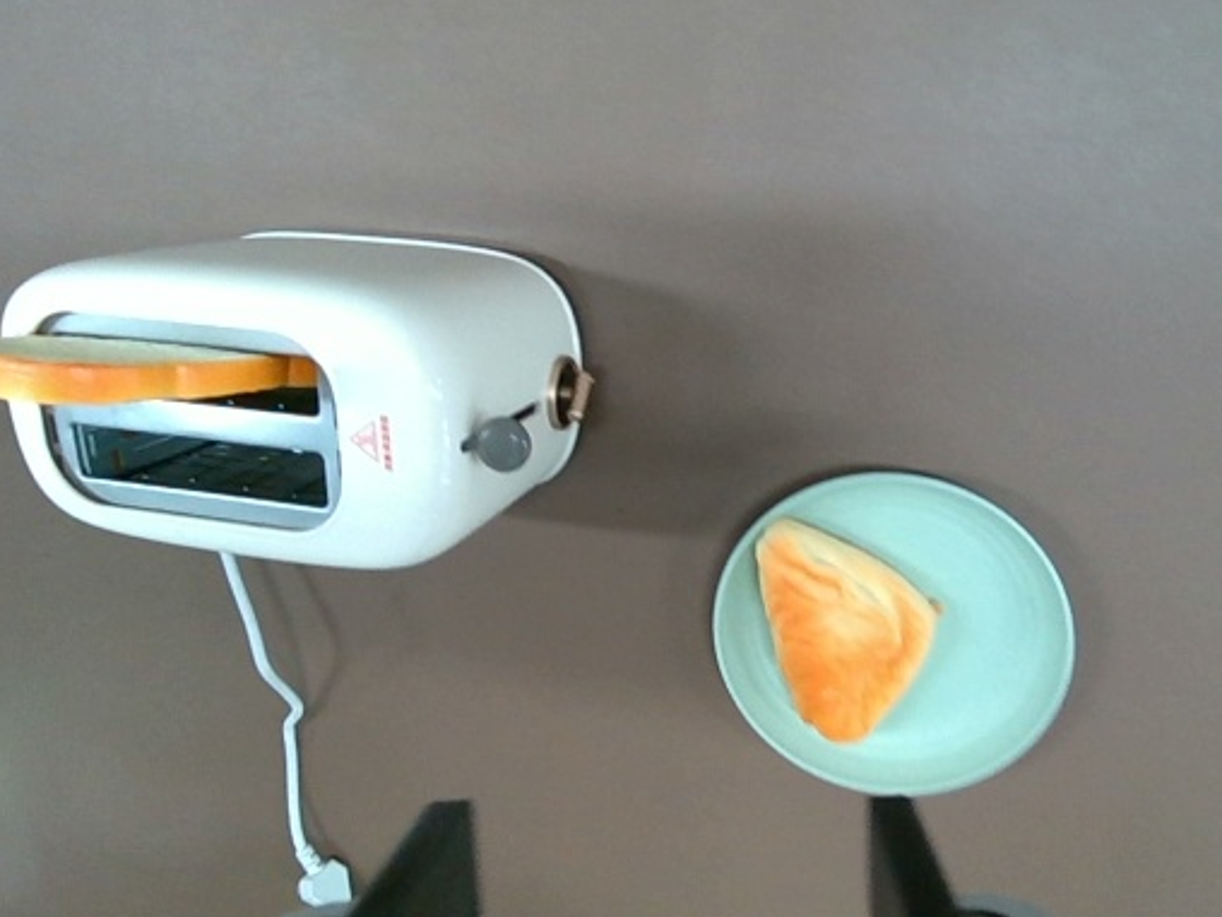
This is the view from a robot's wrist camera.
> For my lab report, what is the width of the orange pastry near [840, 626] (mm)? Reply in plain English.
The span of the orange pastry near [840, 626] from edge to edge is 107 millimetres.
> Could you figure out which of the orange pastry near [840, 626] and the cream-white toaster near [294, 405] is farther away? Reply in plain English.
Ranking the orange pastry near [840, 626] and the cream-white toaster near [294, 405] by depth, the farther comes out as the orange pastry.
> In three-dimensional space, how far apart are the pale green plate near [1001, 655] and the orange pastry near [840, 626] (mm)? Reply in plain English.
The segment joining the pale green plate near [1001, 655] and the orange pastry near [840, 626] has a length of 101 millimetres.
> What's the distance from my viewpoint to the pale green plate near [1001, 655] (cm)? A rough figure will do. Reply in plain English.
In this image, the depth of the pale green plate near [1001, 655] is roughly 52 centimetres.
